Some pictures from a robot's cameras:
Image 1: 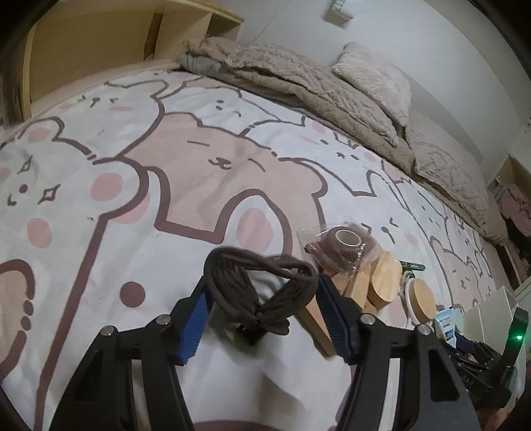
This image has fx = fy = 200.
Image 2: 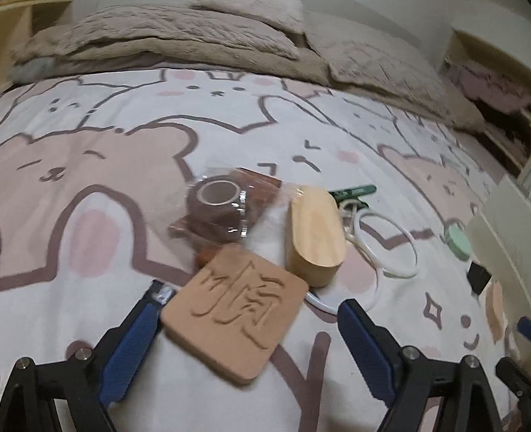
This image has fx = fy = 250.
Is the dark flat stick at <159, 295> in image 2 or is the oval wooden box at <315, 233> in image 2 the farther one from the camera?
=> oval wooden box
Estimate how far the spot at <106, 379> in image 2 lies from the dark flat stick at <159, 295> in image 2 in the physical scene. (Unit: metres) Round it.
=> 0.08
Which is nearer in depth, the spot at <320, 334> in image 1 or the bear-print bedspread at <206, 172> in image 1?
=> spot at <320, 334> in image 1
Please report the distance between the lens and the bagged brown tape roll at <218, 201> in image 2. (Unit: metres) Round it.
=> 0.16
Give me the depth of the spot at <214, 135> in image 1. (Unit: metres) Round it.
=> 0.31
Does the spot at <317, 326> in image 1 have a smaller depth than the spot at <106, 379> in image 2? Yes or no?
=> no
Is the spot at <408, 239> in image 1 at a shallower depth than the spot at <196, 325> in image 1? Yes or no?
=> no
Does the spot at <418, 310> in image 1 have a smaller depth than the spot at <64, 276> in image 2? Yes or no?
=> no
